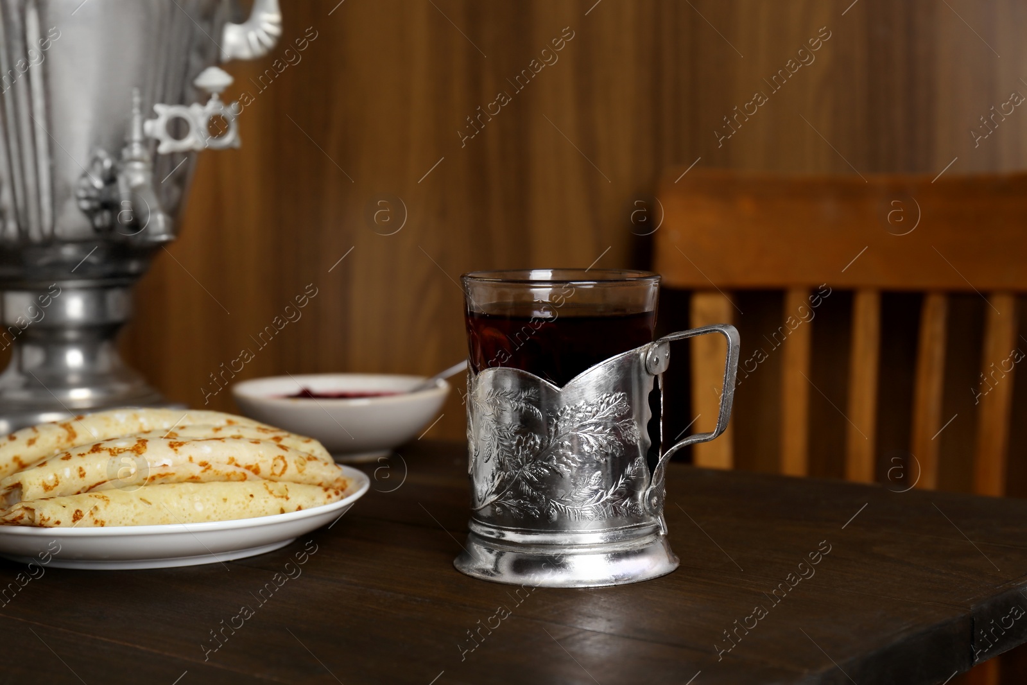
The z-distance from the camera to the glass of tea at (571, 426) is 61.0 cm.
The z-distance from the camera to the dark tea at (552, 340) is 61.0 cm.
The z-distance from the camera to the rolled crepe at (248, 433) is 68.2 cm.
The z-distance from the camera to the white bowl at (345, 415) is 83.7 cm.
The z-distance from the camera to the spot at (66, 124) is 81.1 cm.
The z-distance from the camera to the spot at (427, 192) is 124.3 cm.
